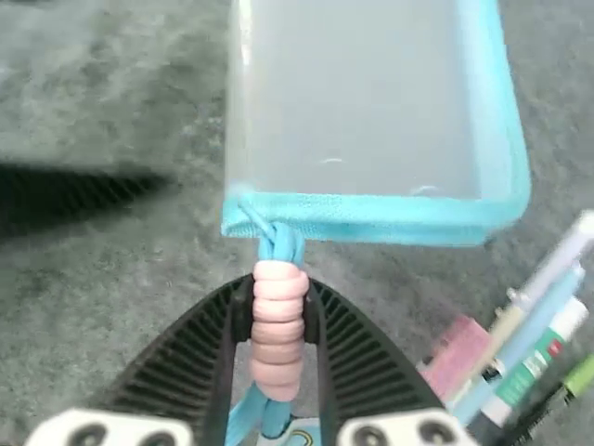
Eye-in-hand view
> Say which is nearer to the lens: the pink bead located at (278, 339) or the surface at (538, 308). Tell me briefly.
The pink bead located at (278, 339) is nearer the lens.
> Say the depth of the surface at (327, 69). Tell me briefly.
Approximately 221 millimetres.
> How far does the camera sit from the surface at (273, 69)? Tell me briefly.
Around 218 millimetres.
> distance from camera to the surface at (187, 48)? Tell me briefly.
I'd say 222 millimetres.
